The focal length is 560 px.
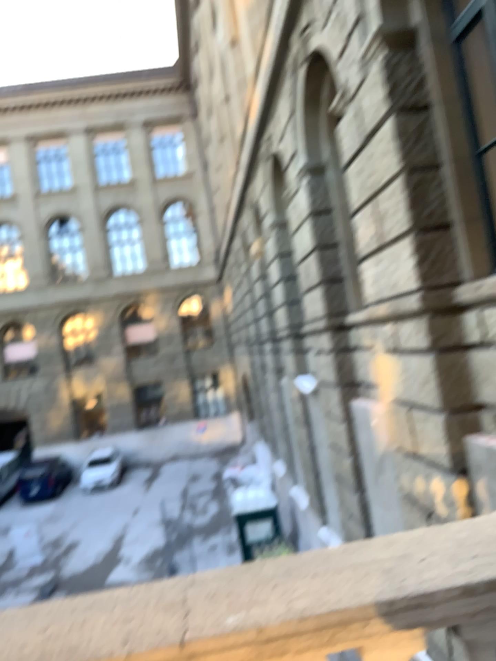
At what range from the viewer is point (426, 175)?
4.75 metres

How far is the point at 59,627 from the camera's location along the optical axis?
118cm

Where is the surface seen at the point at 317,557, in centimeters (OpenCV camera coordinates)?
(17, 55, 131)

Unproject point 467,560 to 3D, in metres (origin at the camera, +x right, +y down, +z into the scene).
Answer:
(0.47, 0.51, 1.20)

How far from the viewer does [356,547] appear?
137cm

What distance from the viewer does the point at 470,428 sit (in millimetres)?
4562

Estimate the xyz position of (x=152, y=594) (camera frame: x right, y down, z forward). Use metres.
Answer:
(-0.22, 0.64, 1.33)

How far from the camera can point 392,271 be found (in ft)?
16.3

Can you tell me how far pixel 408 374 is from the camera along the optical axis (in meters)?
4.90

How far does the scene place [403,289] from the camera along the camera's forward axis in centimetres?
481

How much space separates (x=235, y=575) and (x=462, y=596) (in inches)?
20.2

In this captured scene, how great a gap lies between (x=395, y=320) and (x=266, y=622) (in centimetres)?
413

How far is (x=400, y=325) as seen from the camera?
489 centimetres

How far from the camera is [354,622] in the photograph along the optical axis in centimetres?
114
